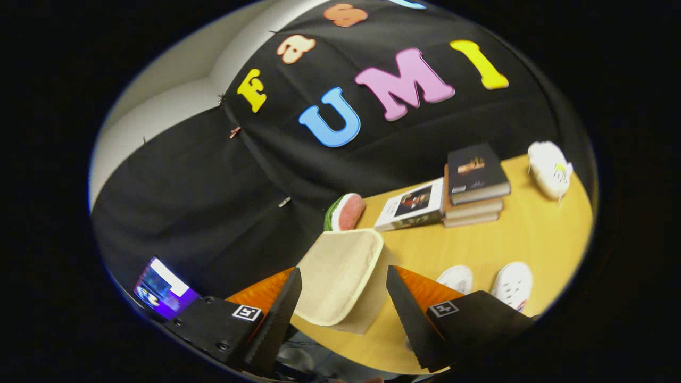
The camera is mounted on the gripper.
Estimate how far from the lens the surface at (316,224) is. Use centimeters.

Roughly 142.0 centimeters.

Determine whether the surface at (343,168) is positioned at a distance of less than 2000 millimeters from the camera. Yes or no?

Yes

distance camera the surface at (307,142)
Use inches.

About 41.0 inches from the camera.

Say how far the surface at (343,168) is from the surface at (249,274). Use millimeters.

Just about 1065 millimeters.

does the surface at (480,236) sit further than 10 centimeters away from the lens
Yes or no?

Yes

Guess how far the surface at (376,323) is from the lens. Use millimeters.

Roughly 313 millimeters.

